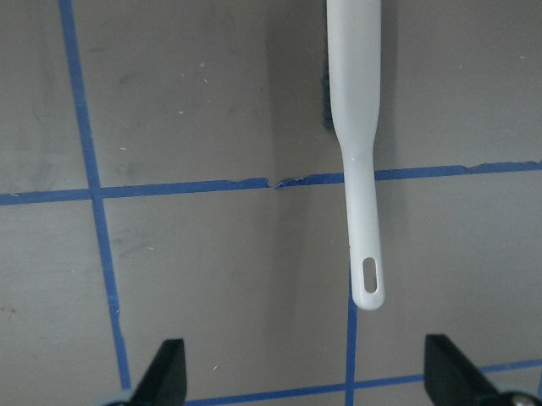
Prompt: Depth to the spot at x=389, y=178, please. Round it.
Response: Estimated at 37 cm.

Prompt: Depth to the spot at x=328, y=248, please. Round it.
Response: Estimated at 38 cm.

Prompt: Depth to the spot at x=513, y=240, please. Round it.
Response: Estimated at 40 cm.

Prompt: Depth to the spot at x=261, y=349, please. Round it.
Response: Estimated at 41 cm.

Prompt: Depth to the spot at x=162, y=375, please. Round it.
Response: Estimated at 12 cm.

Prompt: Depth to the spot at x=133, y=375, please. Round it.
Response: Estimated at 40 cm.

